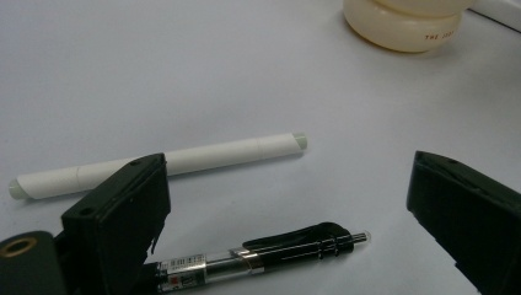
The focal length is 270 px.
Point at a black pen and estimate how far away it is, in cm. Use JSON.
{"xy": [325, 240], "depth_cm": 12.5}
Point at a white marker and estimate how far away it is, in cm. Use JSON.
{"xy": [73, 180], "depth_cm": 12.8}
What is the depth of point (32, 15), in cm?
21.8
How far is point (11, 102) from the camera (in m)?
0.164
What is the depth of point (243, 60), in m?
0.210
